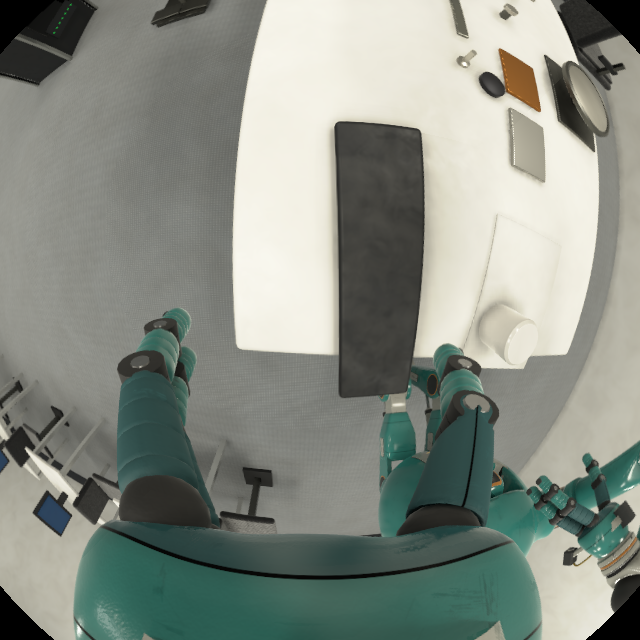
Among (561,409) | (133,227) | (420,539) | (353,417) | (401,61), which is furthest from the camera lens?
(561,409)

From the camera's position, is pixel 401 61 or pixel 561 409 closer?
pixel 401 61

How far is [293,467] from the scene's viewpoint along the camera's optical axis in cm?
160.7

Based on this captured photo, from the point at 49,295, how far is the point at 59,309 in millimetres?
161

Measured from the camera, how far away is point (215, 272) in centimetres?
109.2

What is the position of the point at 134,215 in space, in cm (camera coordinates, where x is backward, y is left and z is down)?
(-95.8, 94.9, -53.4)

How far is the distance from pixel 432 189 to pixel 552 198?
1.019ft

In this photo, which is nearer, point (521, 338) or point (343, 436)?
point (521, 338)

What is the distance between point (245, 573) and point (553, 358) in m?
2.316

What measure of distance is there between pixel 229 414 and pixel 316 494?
110.0 cm

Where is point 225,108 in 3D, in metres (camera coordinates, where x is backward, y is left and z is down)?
(-0.802, 0.433, -0.970)

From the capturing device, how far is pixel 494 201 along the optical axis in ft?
1.070

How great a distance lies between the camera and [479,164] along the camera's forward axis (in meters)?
0.304

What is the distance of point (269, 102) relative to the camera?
0.884 ft

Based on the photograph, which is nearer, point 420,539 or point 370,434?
point 420,539

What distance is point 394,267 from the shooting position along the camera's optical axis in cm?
34.7

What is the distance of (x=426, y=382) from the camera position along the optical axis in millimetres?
903

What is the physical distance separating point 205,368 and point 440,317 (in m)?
1.251

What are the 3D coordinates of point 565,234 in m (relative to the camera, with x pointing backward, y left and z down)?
(-0.339, -0.542, -0.189)

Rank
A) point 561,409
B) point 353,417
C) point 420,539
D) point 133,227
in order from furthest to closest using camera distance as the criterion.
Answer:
1. point 561,409
2. point 353,417
3. point 133,227
4. point 420,539

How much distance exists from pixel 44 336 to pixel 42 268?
622 mm

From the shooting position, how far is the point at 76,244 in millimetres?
970

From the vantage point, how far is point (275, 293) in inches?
14.96
